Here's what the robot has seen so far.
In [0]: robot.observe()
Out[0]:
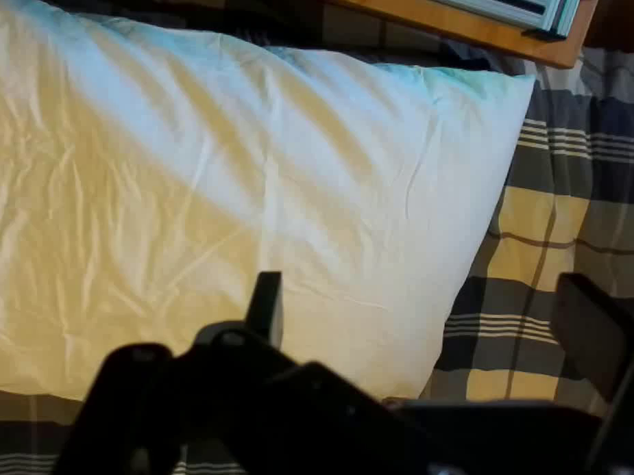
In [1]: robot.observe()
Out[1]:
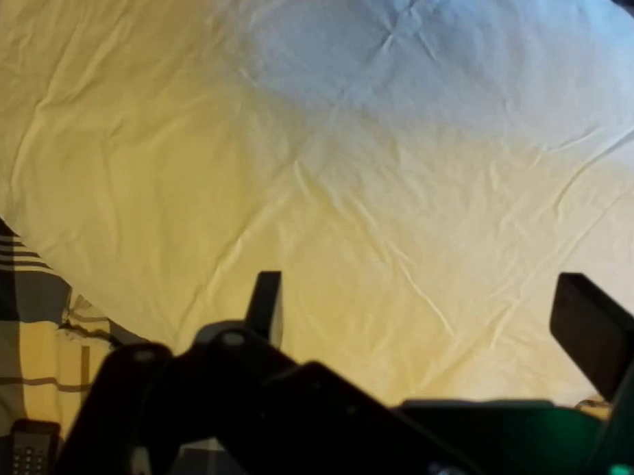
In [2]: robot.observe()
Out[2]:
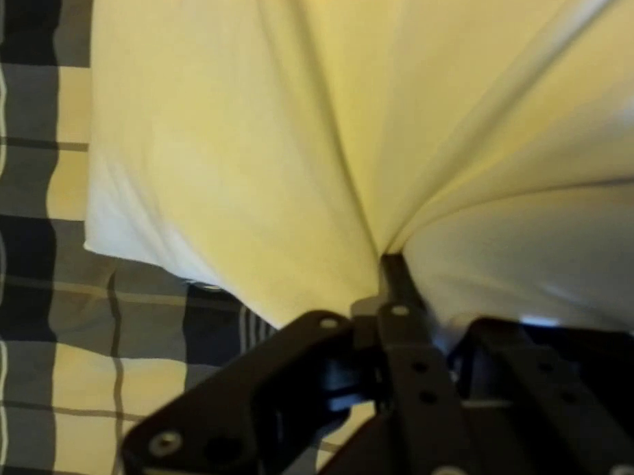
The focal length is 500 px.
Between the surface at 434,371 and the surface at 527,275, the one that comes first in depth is the surface at 434,371.
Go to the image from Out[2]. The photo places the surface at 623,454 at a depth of 7.2 cm.
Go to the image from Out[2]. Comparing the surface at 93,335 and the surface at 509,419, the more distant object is the surface at 93,335.
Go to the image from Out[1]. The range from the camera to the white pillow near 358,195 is 32.4 cm.
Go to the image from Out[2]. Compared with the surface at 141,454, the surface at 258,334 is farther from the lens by 43.5 cm.
